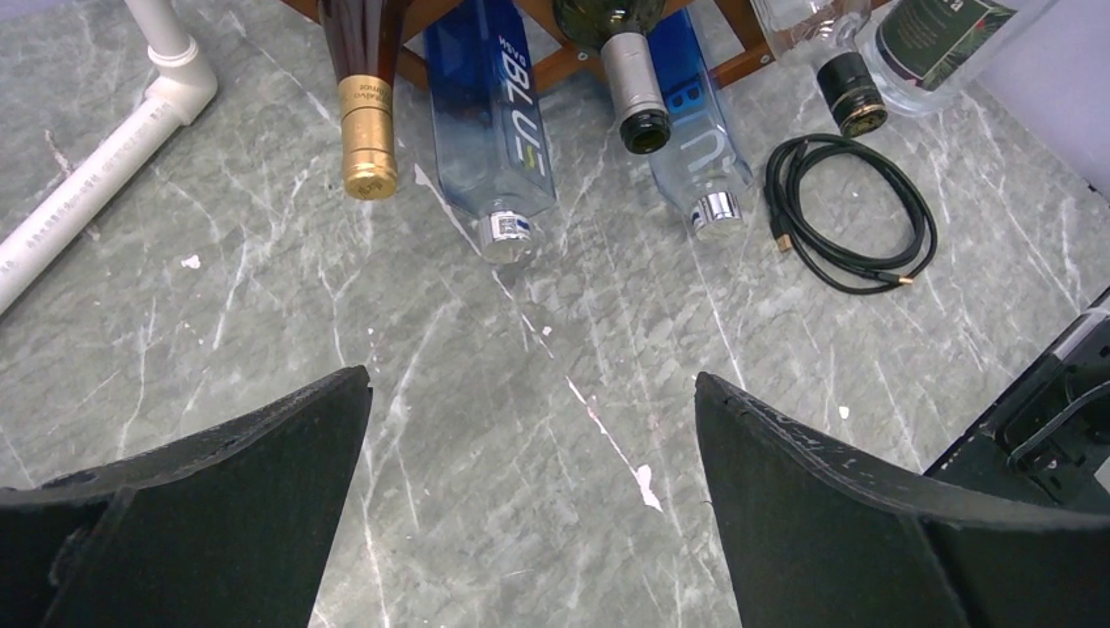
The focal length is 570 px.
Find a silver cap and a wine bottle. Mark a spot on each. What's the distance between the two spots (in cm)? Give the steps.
Silver cap: at (503, 228), depth ≈ 35.7 cm
Wine bottle: at (372, 55), depth ≈ 31.6 cm
Offset in the image plane ≈ 11.5 cm
Depth offset = 35.7 - 31.6 = 4.1 cm
Total distance = √(offset in the image plane² + depth offset²) = √(11.5² + 4.1²) = 12.2 cm
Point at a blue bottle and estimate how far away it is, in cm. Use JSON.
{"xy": [699, 166], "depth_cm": 39.6}
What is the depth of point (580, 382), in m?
0.42
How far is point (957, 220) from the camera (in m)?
0.54
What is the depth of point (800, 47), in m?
0.39
